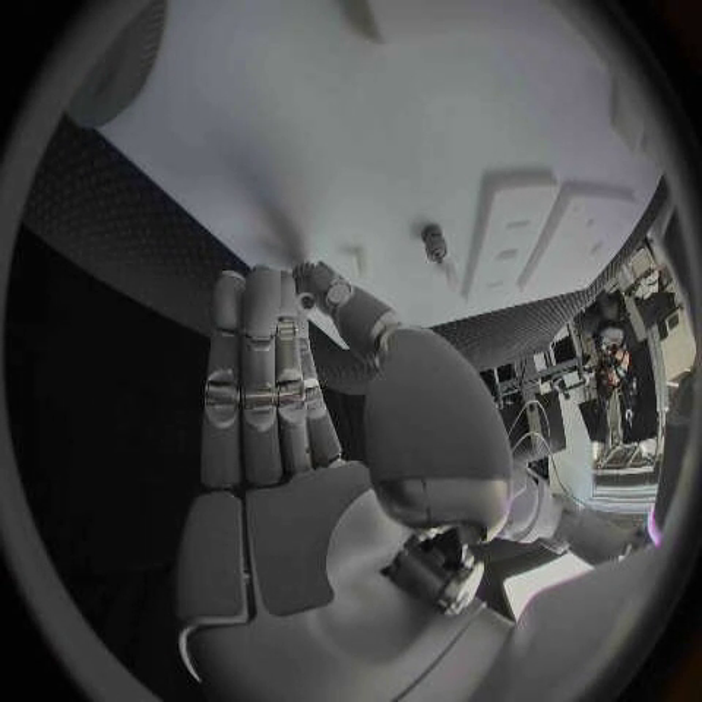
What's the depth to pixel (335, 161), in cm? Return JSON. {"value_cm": 7.8}
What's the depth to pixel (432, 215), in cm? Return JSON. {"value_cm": 10.4}
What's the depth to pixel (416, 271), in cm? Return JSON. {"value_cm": 15.1}
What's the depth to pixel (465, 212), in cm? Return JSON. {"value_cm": 9.9}
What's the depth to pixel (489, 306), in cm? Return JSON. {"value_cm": 20.2}
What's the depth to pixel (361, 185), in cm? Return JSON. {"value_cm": 9.0}
